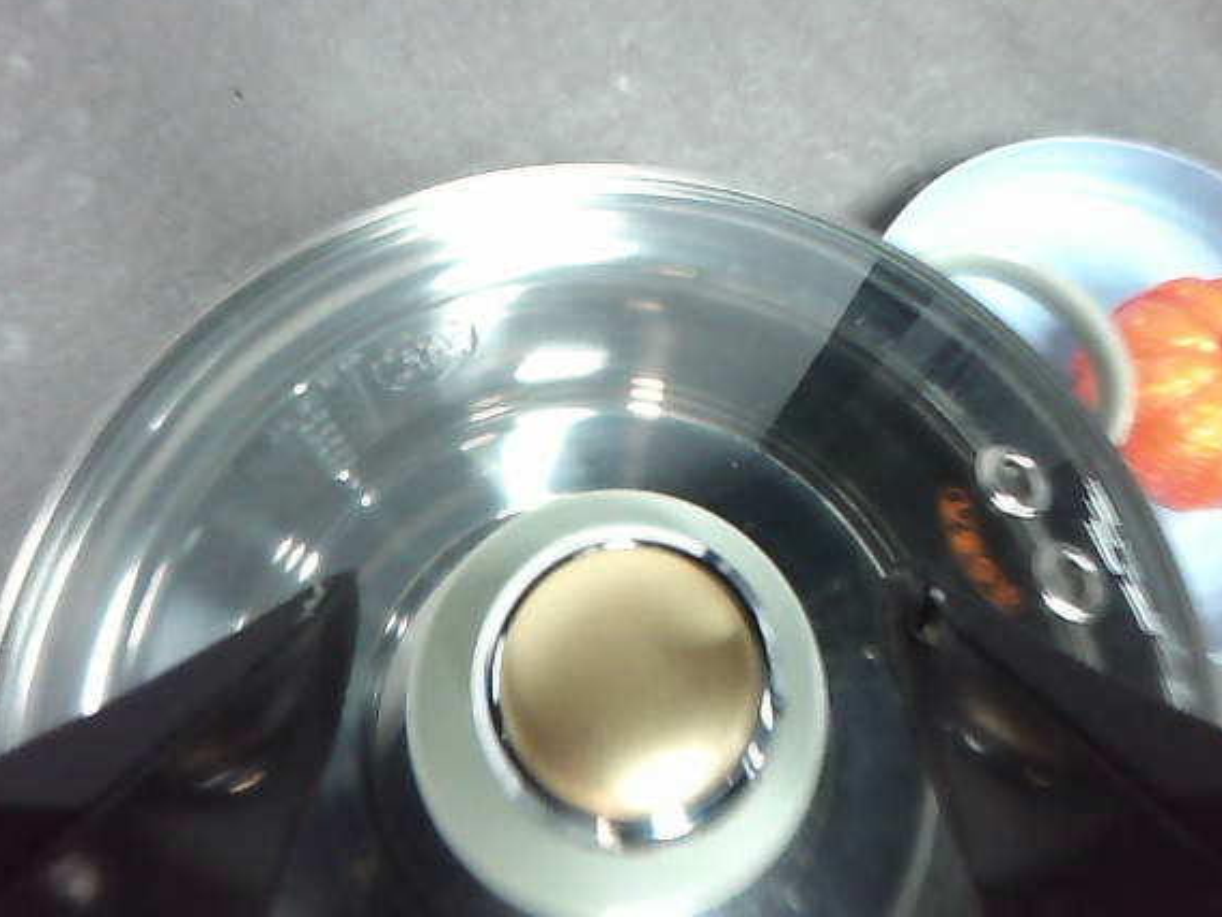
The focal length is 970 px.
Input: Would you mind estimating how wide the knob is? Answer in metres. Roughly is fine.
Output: 0.04 metres.
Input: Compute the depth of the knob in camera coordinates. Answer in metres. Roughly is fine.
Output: 0.14 metres.
